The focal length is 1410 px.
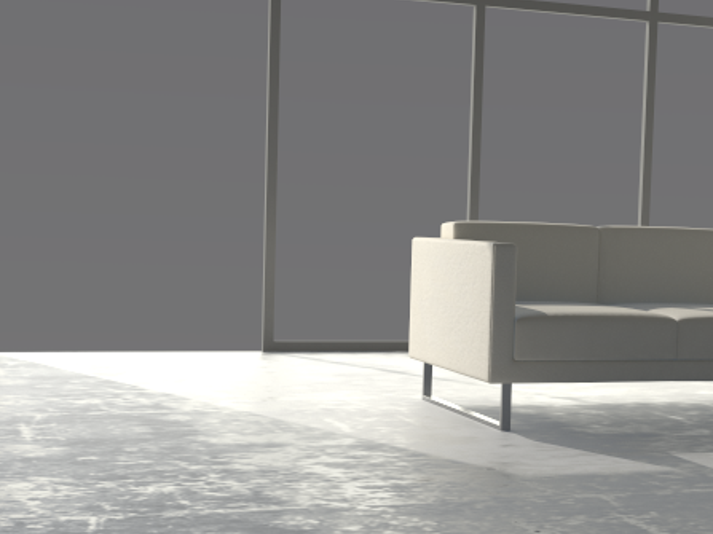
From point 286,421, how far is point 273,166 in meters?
2.44

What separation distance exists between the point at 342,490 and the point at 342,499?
0.12 meters

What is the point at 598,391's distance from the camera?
5525mm

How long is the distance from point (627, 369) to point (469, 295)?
1.85 feet

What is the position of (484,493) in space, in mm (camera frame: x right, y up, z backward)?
(308, -548, -3385)

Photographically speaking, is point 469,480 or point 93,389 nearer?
point 469,480

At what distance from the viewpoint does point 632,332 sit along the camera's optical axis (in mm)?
4494

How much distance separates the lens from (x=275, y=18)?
265 inches

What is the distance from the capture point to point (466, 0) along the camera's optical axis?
23.0 feet

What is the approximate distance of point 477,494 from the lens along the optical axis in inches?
132

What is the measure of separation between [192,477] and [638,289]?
2.23 m

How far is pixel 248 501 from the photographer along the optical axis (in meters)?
3.25

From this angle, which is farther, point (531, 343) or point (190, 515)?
point (531, 343)

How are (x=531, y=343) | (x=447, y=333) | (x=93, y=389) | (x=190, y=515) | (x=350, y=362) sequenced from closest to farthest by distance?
1. (x=190, y=515)
2. (x=531, y=343)
3. (x=447, y=333)
4. (x=93, y=389)
5. (x=350, y=362)

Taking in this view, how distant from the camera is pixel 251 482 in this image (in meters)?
3.48

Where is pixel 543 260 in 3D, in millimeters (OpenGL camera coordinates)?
(671, 23, -5050)

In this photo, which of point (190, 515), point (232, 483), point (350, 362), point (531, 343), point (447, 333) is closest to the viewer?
point (190, 515)

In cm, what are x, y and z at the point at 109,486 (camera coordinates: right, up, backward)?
(-58, -52, -339)

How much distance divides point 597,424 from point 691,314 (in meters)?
0.48

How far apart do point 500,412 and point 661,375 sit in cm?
57

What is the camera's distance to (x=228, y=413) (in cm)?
468

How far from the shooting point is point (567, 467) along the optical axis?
12.3ft

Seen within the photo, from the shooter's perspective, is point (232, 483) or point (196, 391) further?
point (196, 391)
